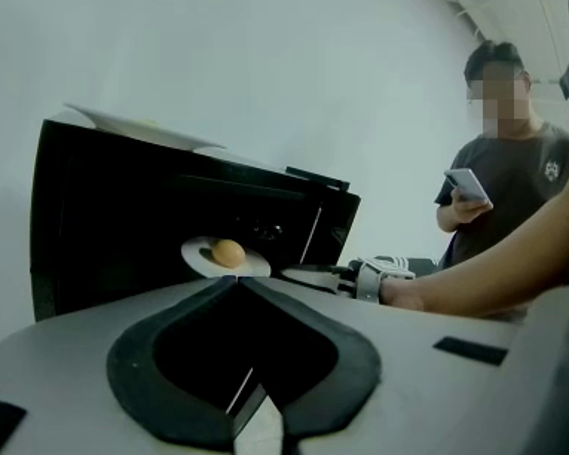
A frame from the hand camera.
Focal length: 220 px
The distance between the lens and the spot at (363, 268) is 31.8 cm.
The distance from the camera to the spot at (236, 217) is 37.6 cm.
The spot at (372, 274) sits 30.5 cm from the camera.
